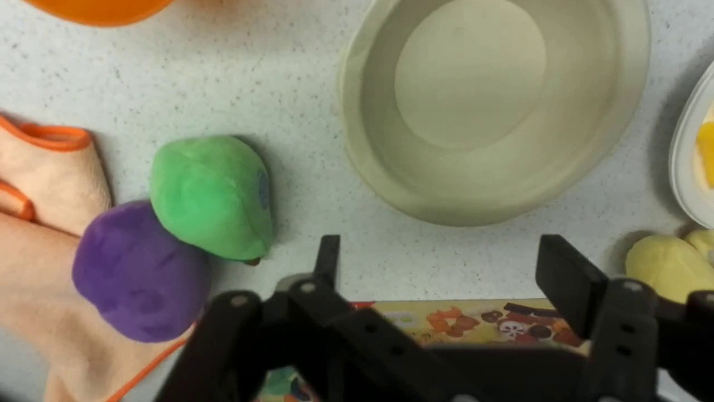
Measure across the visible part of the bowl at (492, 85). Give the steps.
True size ≈ 16.3 cm
Edges: (342, 113), (633, 113)
Size in the image = 633 − 342 = 291 px
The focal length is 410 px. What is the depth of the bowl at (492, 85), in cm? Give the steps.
Distance = focal length × true size / size in the image = 410 × 16.3 / 291 = 23.0 cm
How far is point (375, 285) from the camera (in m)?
0.317
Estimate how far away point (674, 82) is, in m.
0.246
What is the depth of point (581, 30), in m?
0.216
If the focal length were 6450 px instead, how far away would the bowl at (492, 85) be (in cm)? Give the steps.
Distance = focal length × true size / size in the image = 6450 × 16.3 / 291 = 361.3 cm
